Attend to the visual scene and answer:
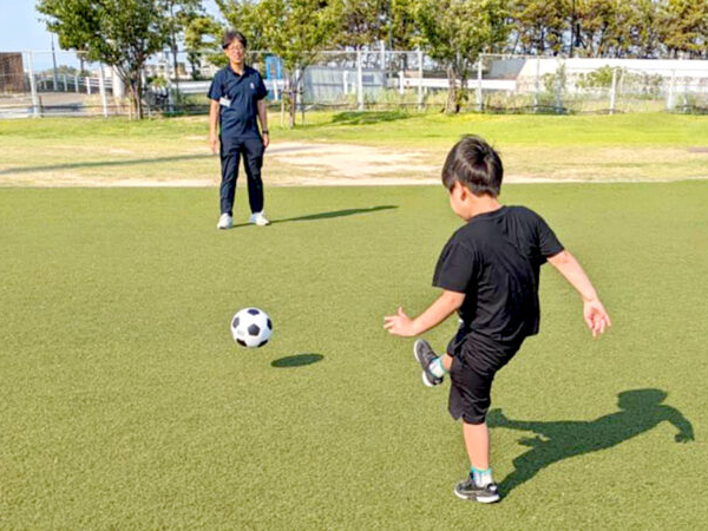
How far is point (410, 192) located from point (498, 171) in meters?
8.85

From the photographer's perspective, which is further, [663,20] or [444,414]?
[663,20]

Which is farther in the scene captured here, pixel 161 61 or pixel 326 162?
pixel 161 61

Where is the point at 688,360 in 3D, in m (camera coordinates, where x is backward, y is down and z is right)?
(-4.62, 0.60, 2.11)

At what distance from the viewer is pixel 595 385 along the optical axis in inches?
167

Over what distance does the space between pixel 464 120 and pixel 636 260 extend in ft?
70.1

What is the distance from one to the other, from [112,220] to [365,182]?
195 inches

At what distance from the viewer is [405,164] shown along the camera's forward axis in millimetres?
15600

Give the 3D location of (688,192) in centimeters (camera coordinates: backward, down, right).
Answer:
(-1154, -114, 527)

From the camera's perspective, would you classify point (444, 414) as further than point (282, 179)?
No

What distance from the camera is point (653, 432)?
12.1ft

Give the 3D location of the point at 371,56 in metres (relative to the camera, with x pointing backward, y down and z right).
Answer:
(-32.18, -9.08, 0.75)

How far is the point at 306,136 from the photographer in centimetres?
2269

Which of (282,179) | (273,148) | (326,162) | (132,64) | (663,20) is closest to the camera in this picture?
(282,179)

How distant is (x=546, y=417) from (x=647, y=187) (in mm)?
9353

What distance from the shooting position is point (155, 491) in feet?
10.4

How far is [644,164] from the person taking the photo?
610 inches

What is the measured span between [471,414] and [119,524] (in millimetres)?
1454

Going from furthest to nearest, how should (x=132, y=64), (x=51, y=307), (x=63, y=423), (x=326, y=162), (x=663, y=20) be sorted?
(x=663, y=20) → (x=132, y=64) → (x=326, y=162) → (x=51, y=307) → (x=63, y=423)

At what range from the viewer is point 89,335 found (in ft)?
16.7

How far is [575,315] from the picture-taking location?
5595 mm

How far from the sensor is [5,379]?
14.2 ft

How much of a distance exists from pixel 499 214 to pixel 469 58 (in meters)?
27.1
